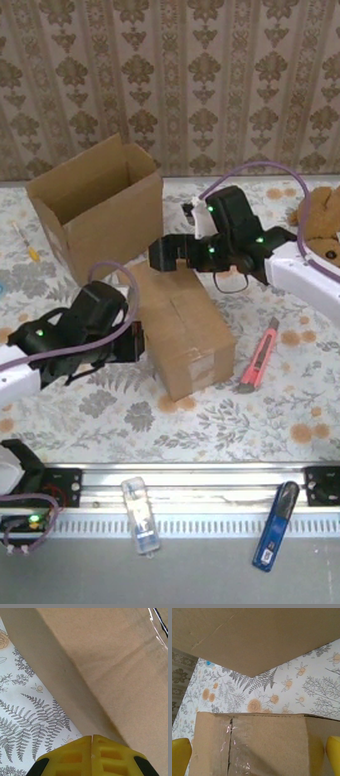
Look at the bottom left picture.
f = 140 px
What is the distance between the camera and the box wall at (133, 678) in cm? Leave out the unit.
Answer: 7.7
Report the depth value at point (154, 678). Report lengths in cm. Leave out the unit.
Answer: 8.2
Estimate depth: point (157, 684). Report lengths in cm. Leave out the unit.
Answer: 8.2
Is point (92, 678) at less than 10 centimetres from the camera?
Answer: Yes.
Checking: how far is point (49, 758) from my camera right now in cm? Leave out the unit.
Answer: 6.4
